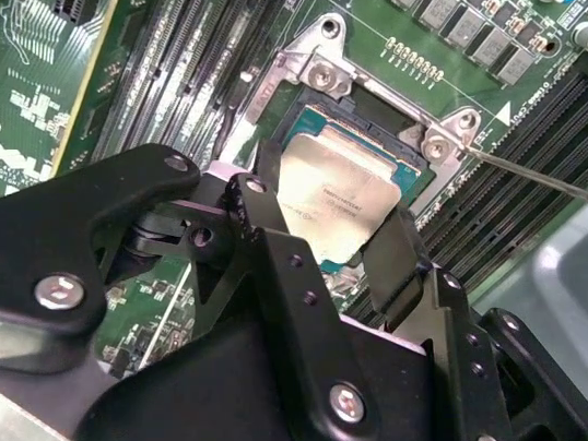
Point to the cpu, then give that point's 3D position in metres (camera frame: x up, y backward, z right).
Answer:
[337,187], at (0.011, -0.143, 0.014)

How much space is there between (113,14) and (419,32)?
0.287 ft

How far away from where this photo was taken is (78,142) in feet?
0.418

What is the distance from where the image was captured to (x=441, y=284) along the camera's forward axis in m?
0.115

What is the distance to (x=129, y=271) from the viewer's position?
9.7 cm

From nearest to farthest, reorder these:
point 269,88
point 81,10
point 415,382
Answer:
point 415,382 → point 81,10 → point 269,88

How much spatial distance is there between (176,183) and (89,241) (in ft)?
0.101

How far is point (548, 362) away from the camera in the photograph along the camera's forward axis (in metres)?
0.102

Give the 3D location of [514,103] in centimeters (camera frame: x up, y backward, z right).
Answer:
(4.0, -14.3, 7.4)

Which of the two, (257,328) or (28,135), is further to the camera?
(28,135)

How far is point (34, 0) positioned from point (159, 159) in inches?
2.91

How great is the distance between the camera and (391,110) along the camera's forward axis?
14.4cm

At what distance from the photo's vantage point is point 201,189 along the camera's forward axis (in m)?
0.112

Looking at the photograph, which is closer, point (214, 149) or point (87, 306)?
point (87, 306)

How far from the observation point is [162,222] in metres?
0.101

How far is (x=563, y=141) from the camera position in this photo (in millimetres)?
148

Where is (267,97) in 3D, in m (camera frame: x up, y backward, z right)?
(0.041, -0.143, -0.009)

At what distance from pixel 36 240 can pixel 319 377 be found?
1.88 inches

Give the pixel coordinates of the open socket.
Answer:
(320, 73)

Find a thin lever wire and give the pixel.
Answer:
(566, 187)
